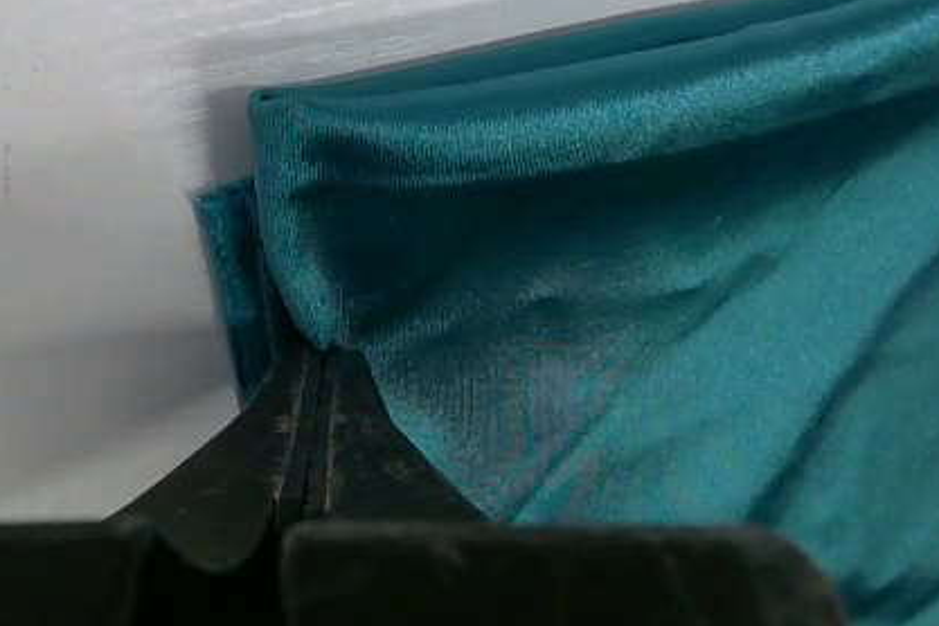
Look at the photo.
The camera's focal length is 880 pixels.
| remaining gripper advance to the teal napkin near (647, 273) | 0.034 m |
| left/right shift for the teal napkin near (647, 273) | 0.067 m to the right |
